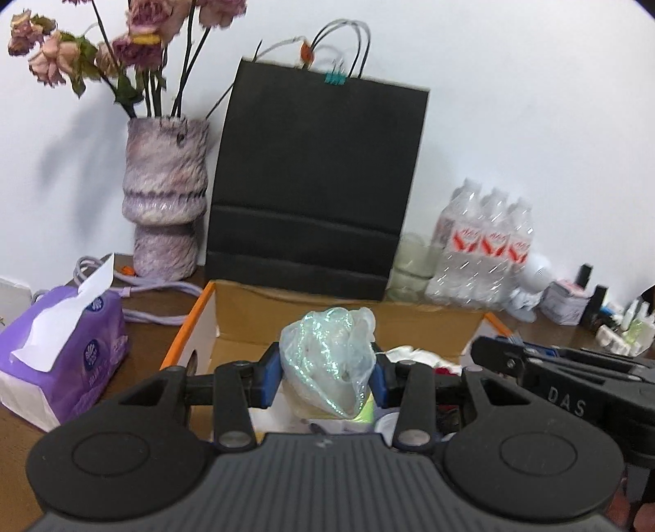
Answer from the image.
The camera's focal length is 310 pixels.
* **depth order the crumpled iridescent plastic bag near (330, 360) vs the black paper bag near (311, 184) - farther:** The black paper bag.
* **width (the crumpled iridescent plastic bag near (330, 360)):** 40 mm.
